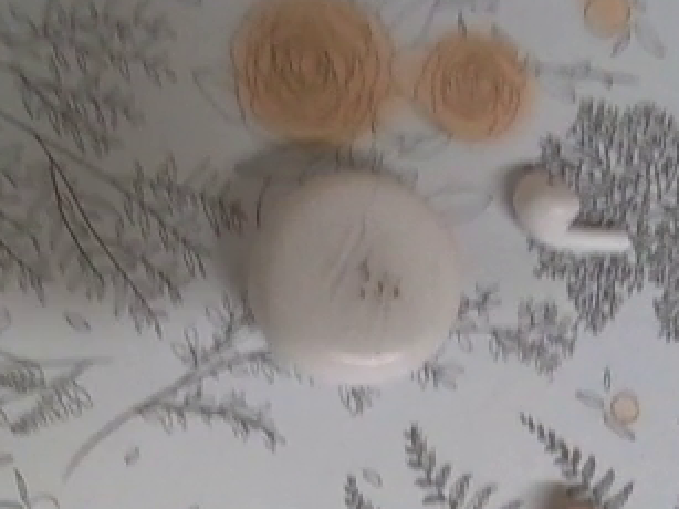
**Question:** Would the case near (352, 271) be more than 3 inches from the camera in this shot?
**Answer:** yes

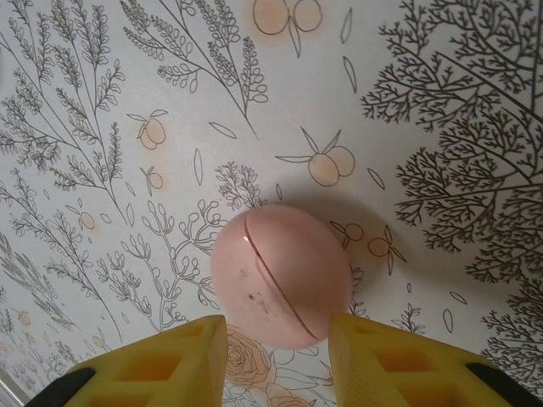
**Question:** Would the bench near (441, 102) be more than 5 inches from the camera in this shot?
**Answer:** no

